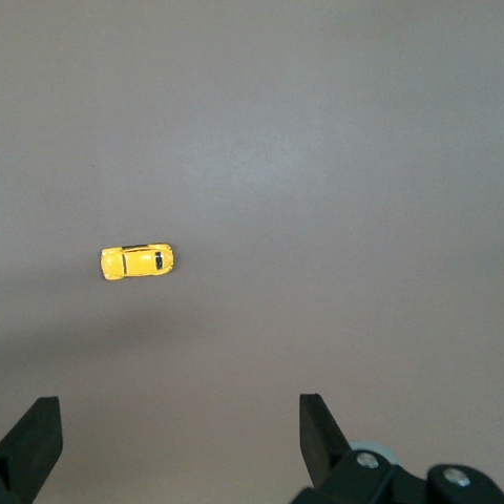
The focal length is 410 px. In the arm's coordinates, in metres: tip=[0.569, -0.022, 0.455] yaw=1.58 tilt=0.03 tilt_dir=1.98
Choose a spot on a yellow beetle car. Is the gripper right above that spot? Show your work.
Yellow beetle car: pixel (150, 259)
Where the gripper would land: (190, 261)
Gap right in the image ≈ -0.056 m
Gap up in the image ≈ 0.009 m
Image right, in the arm's axes = (cos(yaw), sin(yaw)) = (cos(1.58), sin(1.58)) = (-0.009, 1.000)
Image up, in the arm's axes = (-sin(yaw), cos(yaw)) = (-1.000, -0.009)
Move = gap right × image right + gap up × image up = -0.056 × (-0.009, 1.000) + 0.009 × (-1.000, -0.009) = (-0.008, -0.056) m
Target = tip + move = (0.569, -0.022) + (-0.008, -0.056) = (0.561, -0.078) m
Length of the move = √((-0.008)² + (-0.056)²) = 0.057 m
Lined up (within 0.02 m)? 0.057 ≥ 0.02, so no
